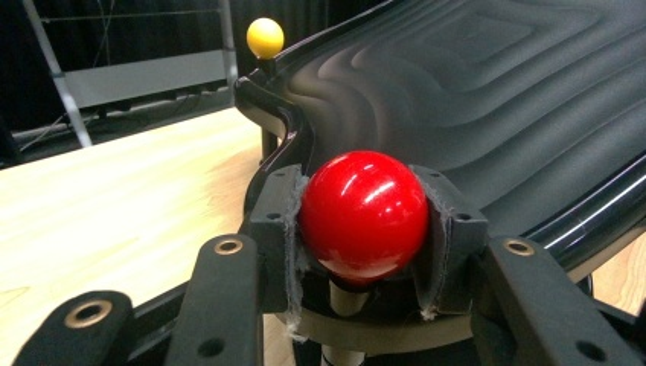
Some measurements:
* **the spot at pixel (x=221, y=63) distance from lens:** 68.9 inches
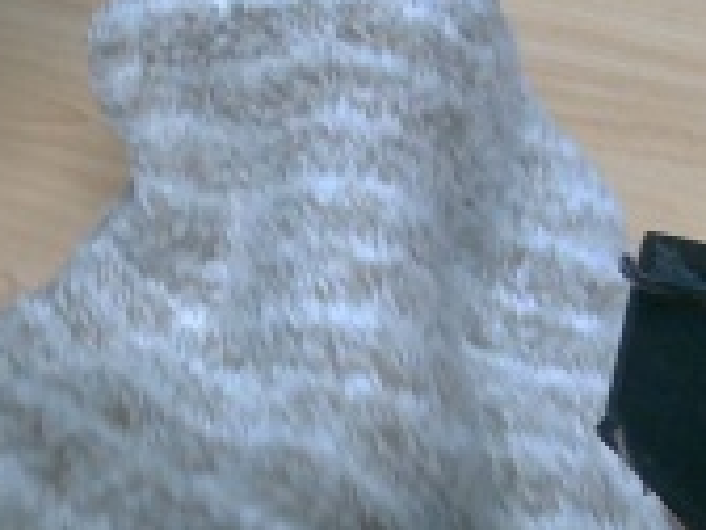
* **the spot at pixel (x=590, y=393) distance from lens:** 7.1 inches
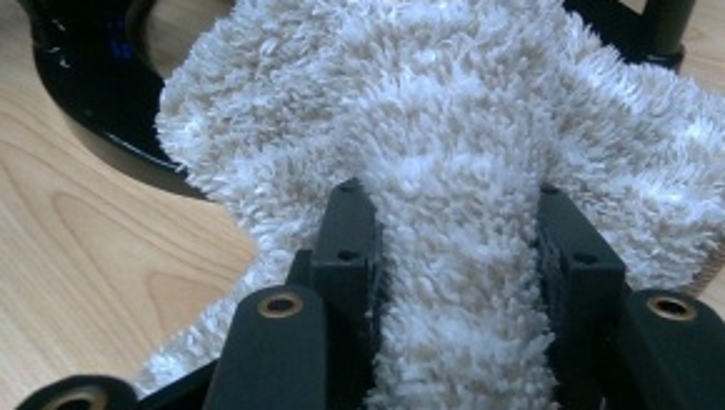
* **the spot at pixel (x=266, y=126) distance from lens:** 5.4 inches
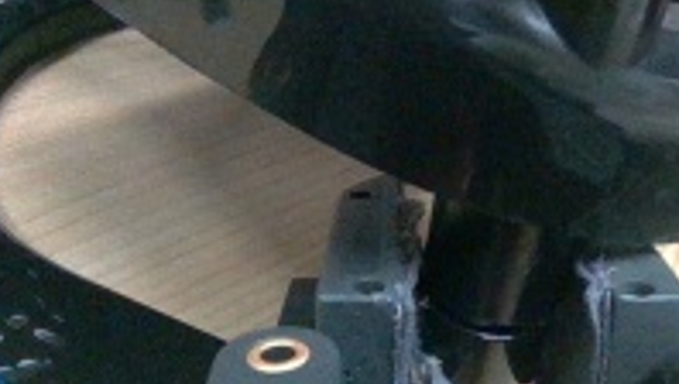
* **the spot at pixel (x=430, y=80) distance from lens:** 2.6 inches
